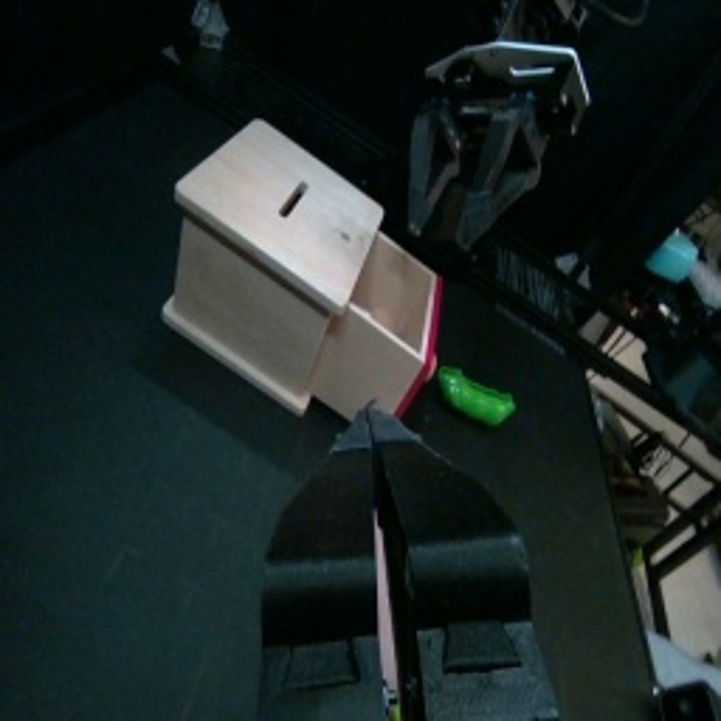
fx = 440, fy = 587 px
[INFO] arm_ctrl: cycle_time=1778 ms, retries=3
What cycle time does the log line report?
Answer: The log reports a cycle time of 1778 ms.
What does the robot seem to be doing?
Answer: It seems to be working with the box's open drawer, perhaps to put the green object inside or to close it.
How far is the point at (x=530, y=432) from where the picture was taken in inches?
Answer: about 21.2 inches
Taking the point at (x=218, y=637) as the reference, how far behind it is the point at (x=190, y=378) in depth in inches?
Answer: about 3.7 inches
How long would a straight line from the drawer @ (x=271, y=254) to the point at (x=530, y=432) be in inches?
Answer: about 14.4 inches
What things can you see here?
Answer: Wooden box with a drawer, green object, robot grippers, dark table.
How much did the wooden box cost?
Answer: I can't tell its price from the photo.
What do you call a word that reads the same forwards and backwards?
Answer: It is called a palindrome.
